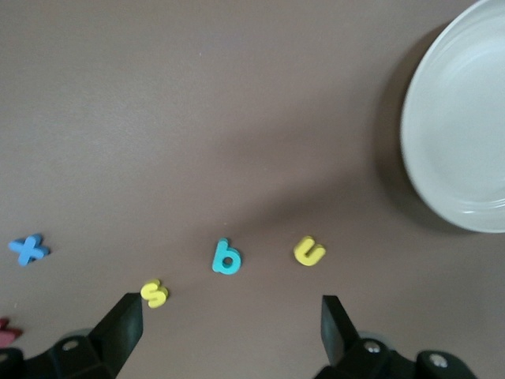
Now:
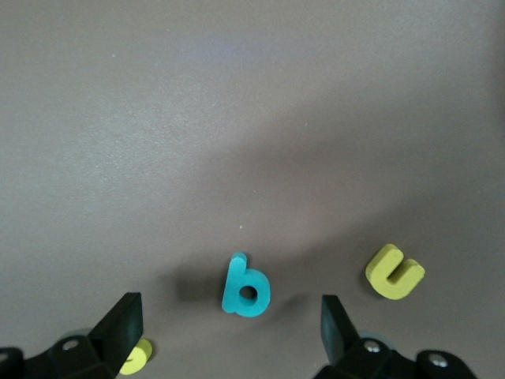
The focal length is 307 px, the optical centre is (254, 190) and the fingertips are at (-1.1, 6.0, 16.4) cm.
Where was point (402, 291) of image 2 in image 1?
[312, 261]
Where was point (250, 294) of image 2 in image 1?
[228, 261]
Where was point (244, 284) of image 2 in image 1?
[225, 256]
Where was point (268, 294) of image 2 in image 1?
[239, 262]
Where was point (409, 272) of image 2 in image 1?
[317, 251]
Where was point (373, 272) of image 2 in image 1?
[297, 250]
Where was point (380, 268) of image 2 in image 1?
[301, 249]
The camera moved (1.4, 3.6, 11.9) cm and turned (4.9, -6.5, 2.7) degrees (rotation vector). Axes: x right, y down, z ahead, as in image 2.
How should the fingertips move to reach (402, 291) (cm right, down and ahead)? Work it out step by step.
Match in image 1: (312, 261)
Lens distortion: small
Without the rotation = (312, 261) rotated by (-4.9, 6.5, -2.7) degrees = (355, 288)
Parallax in x = 355 - 402 = -47 px
Pixels from centre = 355 - 254 = 101 px
Depth = (focal length * move right - pixels from centre * move ahead) / parallax = (307 * 1.4 - 101 * 11.9) / (-47) = (429.8 - 1201.9) / (-47) = -772.1 / (-47) = 16.4 cm
Right of the camera = (x - centre x) * depth / focal length = (402 - 254) * 16.4 / 307 = 7.9 cm
Down from the camera = (y - centre y) * depth / focal length = (291 - 190) * 16.4 / 307 = 5.4 cm
From the fingertips = (right, down, depth) - fingertips = (7.9, 5.4, 16.4) - (-1.1, 6.0, 16.4) = (9.0, -0.6, 0.0) cm
If I closed now, would that point be between the fingertips? no
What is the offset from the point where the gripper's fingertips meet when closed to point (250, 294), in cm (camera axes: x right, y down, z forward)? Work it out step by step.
Match in image 1: (228, 261)
Lens distortion: small
Without the rotation = (228, 261) rotated by (-4.9, 6.5, -2.7) degrees = (267, 289)
Parallax in x = 267 - 250 = 17 px
Pixels from centre = 267 - 254 = 13 px
Depth = (focal length * move right - pixels from centre * move ahead) / parallax = (307 * 1.4 - 13 * 11.9) / 17 = (429.8 - 154.7) / 17 = 275.1 / 17 = 16.2 cm
Right of the camera = (x - centre x) * depth / focal length = (250 - 254) * 16.2 / 307 = -0.2 cm
Down from the camera = (y - centre y) * depth / focal length = (294 - 190) * 16.2 / 307 = 5.5 cm
From the fingertips = (right, down, depth) - fingertips = (-0.2, 5.5, 16.2) - (-1.1, 6.0, 16.4) = (0.9, -0.5, -0.2) cm
If I closed now, would that point be between the fingertips? yes
